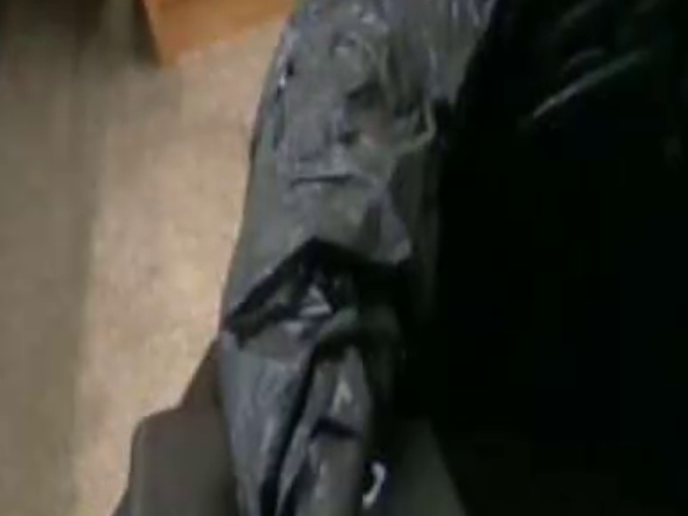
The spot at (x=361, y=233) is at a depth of 116 mm.
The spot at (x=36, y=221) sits 859 mm from the camera.
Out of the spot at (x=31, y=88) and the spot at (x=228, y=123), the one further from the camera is the spot at (x=31, y=88).
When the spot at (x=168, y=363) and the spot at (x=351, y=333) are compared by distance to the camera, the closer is the spot at (x=351, y=333).
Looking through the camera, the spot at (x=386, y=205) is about 121 mm away.
